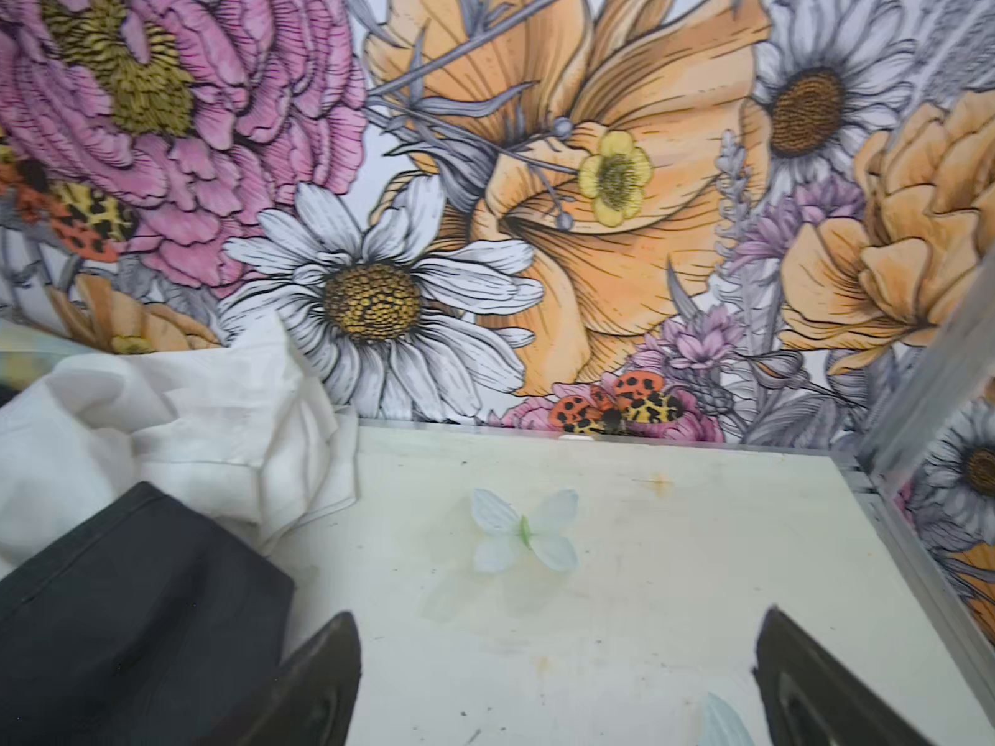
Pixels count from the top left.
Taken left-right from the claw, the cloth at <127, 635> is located 23 centimeters left.
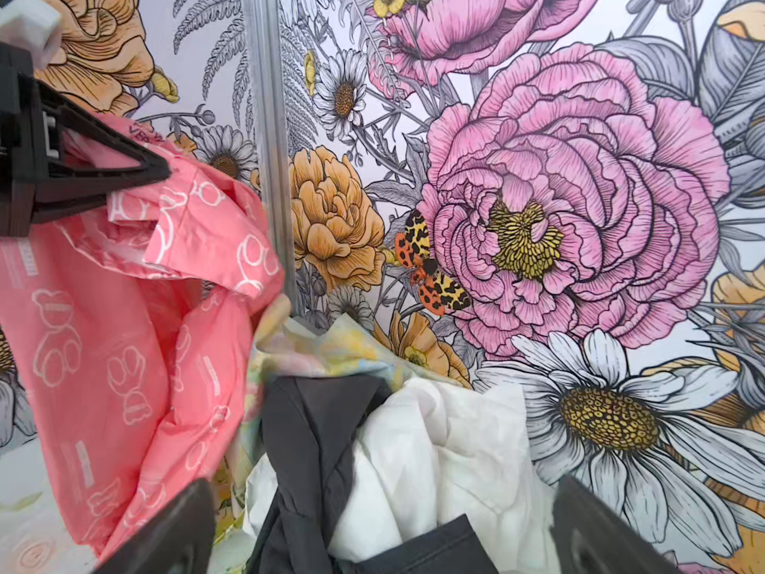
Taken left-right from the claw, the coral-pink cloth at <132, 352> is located 21 centimeters left.
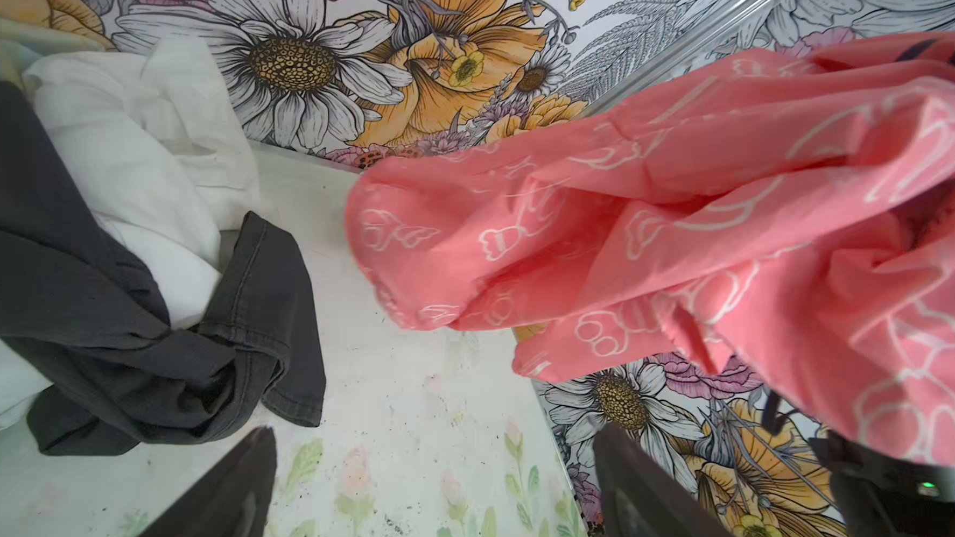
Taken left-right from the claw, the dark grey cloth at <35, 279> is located 21 centimeters left.
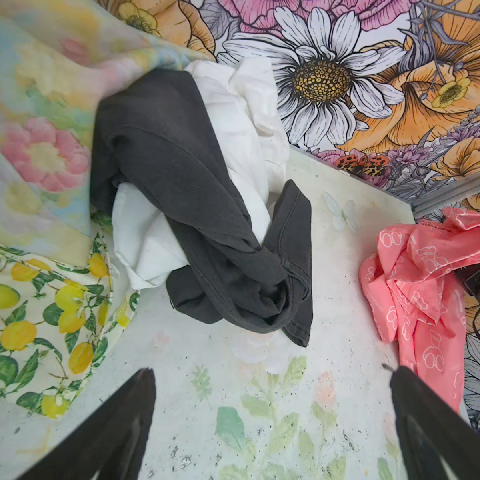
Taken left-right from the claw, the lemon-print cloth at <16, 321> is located 22 centimeters left.
